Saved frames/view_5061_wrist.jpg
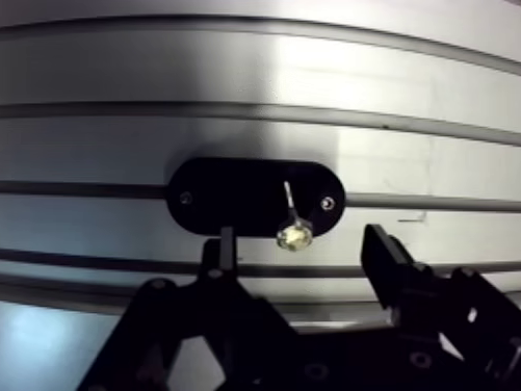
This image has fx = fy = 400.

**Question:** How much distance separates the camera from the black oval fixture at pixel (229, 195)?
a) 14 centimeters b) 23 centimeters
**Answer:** b) 23 centimeters

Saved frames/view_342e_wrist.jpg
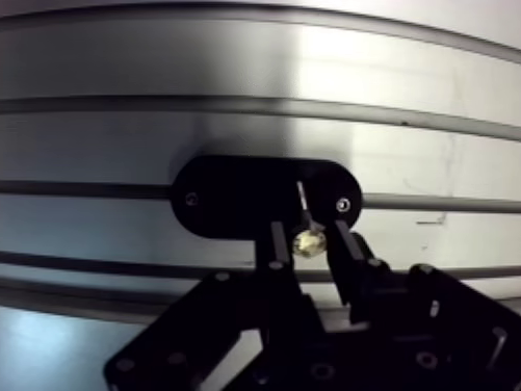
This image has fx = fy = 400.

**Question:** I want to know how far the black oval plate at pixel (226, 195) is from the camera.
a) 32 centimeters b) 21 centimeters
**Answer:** b) 21 centimeters

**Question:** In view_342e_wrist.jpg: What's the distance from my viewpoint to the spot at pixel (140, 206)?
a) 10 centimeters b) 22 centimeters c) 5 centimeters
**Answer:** b) 22 centimeters

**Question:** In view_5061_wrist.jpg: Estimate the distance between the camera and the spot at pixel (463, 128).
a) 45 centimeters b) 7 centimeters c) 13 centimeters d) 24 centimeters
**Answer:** d) 24 centimeters

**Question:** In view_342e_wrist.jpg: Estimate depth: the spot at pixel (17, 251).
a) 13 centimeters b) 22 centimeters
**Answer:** b) 22 centimeters

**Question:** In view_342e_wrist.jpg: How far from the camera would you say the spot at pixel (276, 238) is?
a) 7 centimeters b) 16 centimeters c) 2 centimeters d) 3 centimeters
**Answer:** b) 16 centimeters

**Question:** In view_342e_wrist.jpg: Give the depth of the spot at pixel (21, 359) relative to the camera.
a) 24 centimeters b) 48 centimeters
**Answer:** a) 24 centimeters

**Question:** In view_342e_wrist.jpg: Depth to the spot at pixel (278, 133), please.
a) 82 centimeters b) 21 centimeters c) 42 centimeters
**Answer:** b) 21 centimeters

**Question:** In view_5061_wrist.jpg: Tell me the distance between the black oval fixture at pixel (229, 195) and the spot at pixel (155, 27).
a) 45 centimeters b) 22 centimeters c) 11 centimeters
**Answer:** c) 11 centimeters

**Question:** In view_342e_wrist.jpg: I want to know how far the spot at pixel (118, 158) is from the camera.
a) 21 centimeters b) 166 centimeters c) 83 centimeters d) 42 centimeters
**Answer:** a) 21 centimeters

